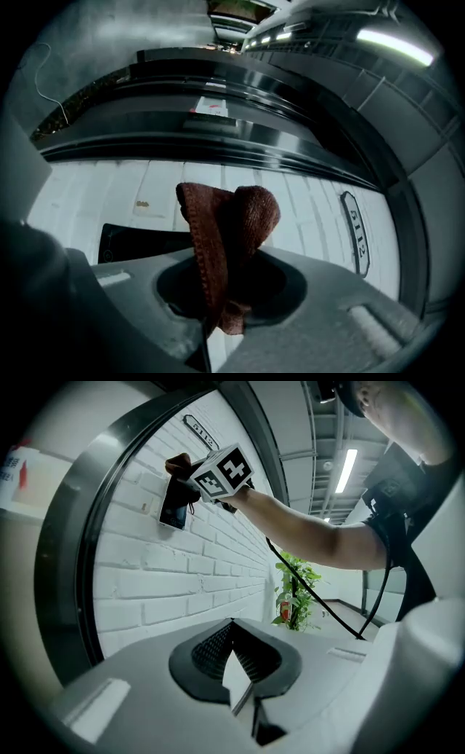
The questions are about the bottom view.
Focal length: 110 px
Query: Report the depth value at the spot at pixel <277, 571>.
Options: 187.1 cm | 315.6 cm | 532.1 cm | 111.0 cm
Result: 187.1 cm
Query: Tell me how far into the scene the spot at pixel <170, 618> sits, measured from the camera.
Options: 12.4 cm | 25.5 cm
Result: 25.5 cm
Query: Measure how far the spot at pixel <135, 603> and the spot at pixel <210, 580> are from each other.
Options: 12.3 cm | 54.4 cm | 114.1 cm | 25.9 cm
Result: 25.9 cm
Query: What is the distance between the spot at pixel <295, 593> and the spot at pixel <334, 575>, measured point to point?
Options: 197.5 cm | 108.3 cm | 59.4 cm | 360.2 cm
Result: 360.2 cm
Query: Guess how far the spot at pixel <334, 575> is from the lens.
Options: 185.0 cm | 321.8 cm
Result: 321.8 cm
